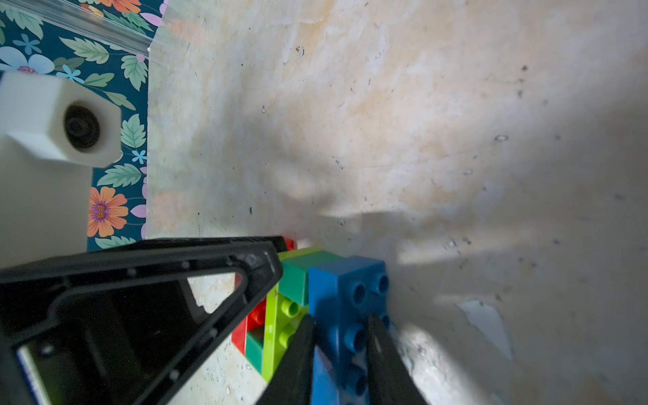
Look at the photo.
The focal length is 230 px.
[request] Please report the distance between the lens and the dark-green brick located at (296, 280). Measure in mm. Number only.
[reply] 103
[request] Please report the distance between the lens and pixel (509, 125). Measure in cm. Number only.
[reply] 7.9
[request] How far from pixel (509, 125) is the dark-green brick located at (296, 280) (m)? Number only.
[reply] 0.100
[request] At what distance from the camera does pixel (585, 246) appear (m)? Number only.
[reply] 0.066
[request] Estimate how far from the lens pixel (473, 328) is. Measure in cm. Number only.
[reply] 8.5
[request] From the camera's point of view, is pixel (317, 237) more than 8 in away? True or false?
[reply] false
